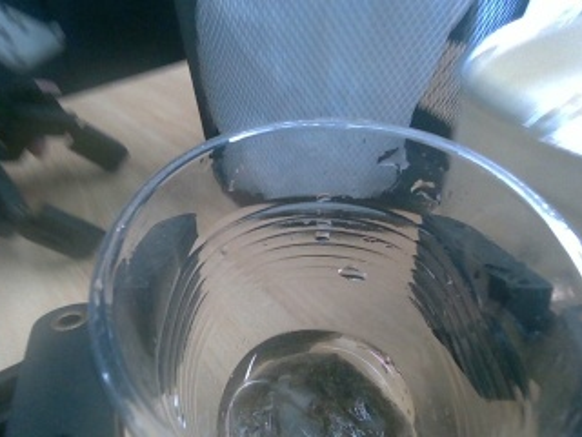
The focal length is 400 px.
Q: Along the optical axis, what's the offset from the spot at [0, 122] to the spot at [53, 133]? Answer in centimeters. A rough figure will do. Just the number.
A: 4
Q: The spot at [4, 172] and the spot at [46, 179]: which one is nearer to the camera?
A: spot at [4, 172]
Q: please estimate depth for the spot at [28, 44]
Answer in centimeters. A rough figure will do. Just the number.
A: 20
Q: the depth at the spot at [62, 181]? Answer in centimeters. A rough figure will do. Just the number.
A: 29
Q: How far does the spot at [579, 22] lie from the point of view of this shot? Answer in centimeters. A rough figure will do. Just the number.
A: 15
